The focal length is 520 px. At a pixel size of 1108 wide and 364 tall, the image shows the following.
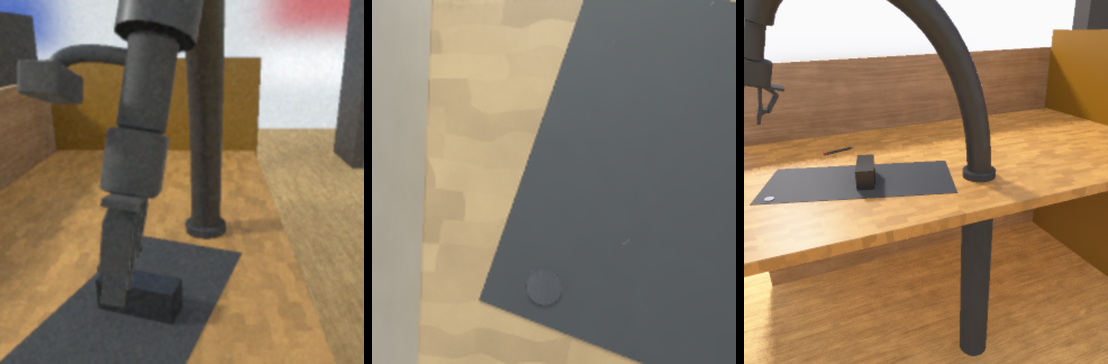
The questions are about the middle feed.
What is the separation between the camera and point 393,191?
794 millimetres

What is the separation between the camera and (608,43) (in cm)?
36.3

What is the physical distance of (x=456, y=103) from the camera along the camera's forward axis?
364 mm

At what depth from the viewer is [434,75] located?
368mm

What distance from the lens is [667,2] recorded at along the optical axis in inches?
14.36

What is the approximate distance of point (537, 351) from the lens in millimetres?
341

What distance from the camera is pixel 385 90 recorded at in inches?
30.04

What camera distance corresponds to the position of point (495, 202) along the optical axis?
1.164 ft
